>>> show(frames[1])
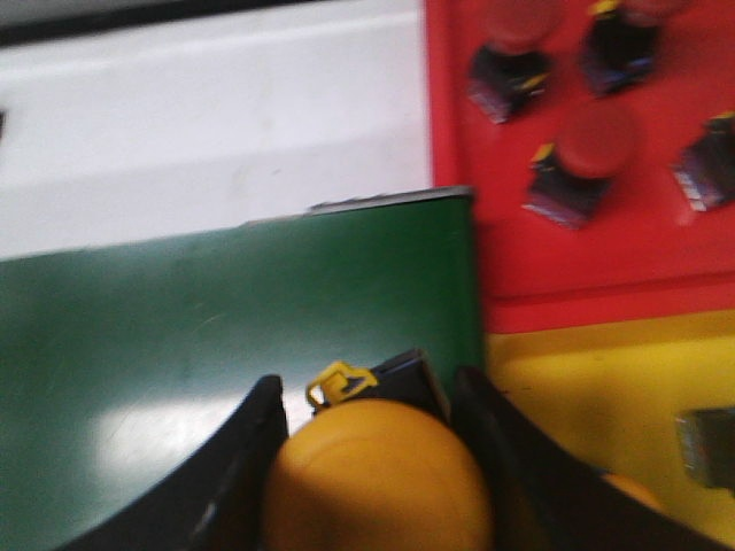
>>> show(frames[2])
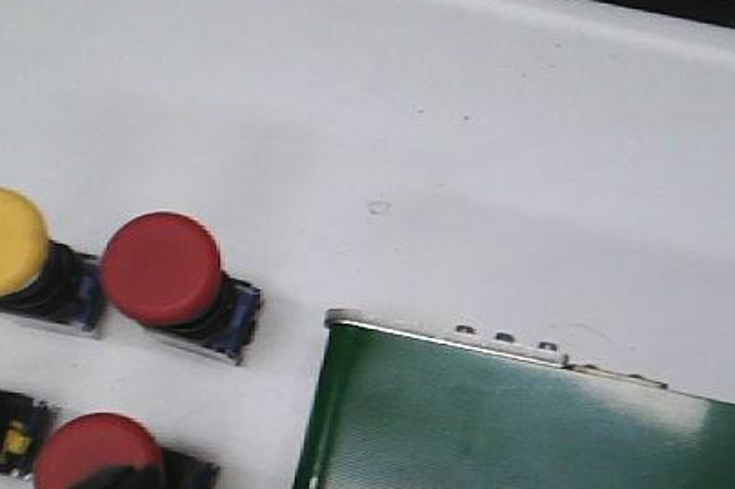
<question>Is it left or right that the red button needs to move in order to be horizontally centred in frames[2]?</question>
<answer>right</answer>
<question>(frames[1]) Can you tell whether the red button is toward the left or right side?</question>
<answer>right</answer>
